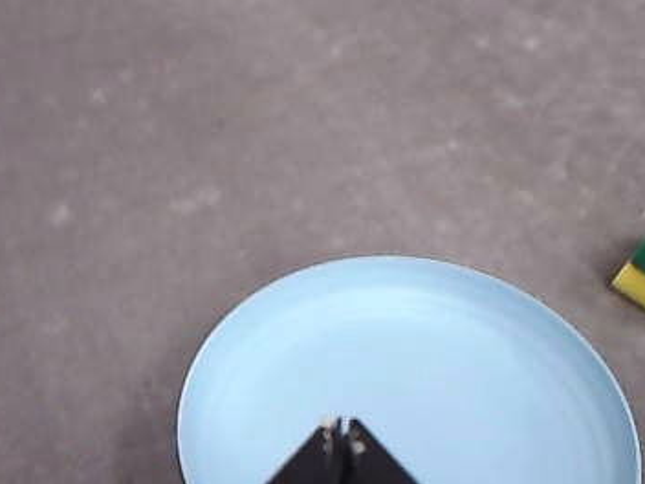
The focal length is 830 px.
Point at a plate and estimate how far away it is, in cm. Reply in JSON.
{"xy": [484, 393], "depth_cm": 40.8}
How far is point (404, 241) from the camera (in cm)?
49.1
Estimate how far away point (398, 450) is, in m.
0.382
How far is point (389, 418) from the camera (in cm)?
39.4
